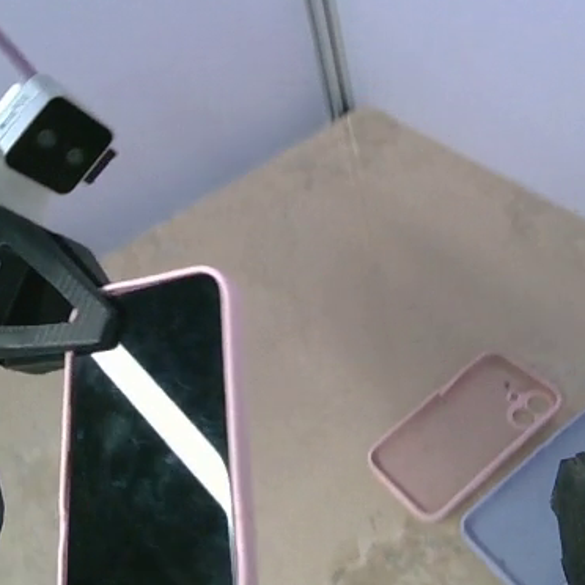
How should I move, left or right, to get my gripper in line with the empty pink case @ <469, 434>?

right

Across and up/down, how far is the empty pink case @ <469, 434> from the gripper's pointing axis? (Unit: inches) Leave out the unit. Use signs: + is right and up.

(6.0, -10.2)

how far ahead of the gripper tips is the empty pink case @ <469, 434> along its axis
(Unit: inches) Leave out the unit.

12.3

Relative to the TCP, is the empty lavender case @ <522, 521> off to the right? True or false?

True

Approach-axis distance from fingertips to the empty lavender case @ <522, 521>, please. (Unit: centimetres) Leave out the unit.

24.1

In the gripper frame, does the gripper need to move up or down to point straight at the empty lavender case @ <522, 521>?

down

